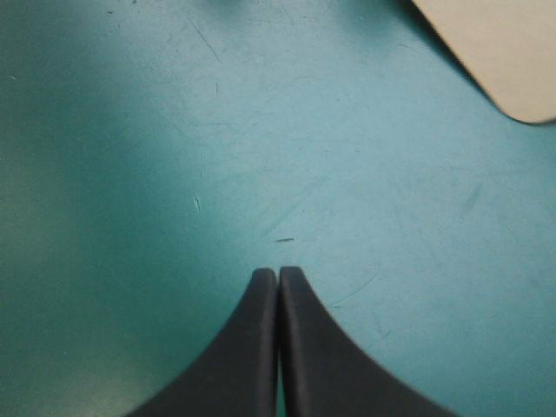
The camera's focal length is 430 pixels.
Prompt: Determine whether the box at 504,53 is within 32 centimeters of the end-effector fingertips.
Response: Yes.

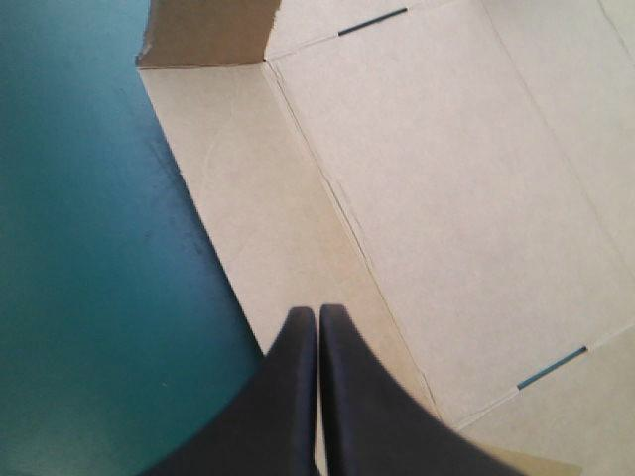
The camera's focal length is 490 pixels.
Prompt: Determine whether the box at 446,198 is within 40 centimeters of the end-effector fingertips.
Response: Yes.

